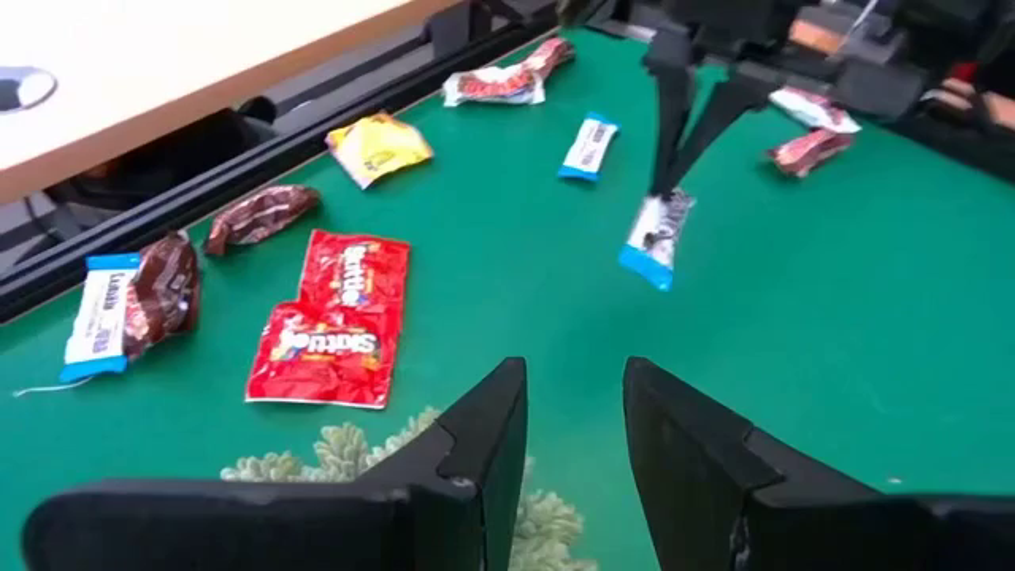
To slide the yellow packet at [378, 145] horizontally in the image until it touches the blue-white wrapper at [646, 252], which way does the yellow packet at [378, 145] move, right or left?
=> right
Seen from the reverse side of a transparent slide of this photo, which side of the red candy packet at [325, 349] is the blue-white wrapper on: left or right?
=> left
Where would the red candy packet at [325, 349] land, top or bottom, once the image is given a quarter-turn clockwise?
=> top
